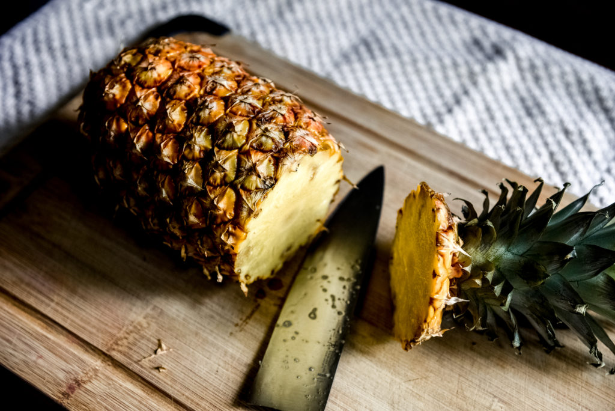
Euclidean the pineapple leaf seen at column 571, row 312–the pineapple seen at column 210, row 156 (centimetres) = 22.7
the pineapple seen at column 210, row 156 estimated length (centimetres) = 16.2
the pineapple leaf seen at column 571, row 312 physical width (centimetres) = 1.7
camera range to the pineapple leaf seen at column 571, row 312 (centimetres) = 38.6
